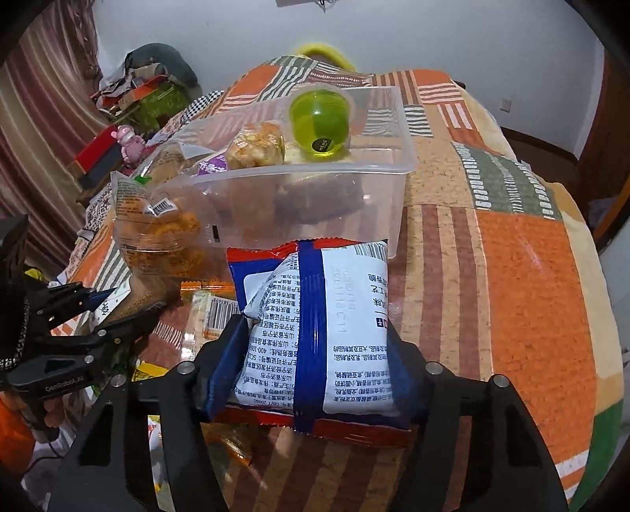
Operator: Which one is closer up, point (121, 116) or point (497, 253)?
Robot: Between point (121, 116) and point (497, 253), the one closer to the camera is point (497, 253).
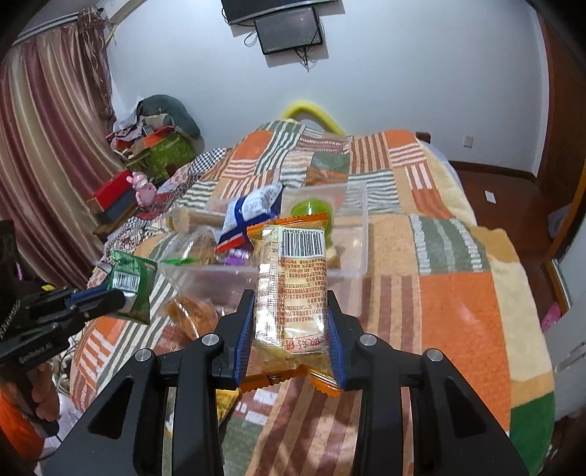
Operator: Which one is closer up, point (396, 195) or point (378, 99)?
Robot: Between point (396, 195) and point (378, 99), the one closer to the camera is point (396, 195).
